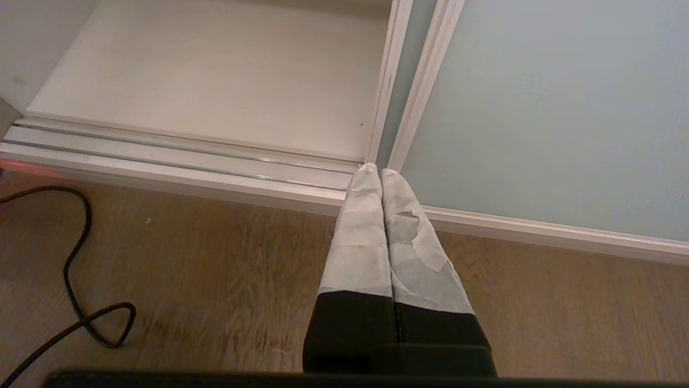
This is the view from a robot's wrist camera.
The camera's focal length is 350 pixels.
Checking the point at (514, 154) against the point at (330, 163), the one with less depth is the point at (514, 154).
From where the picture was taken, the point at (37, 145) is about 0.729 meters away.
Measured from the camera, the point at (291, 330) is 0.655 meters away.
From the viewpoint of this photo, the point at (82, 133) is 0.744 meters away.
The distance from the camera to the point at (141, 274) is 0.681 meters.
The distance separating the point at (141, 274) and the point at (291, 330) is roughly 0.317 meters.
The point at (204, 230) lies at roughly 0.725 meters from the camera.
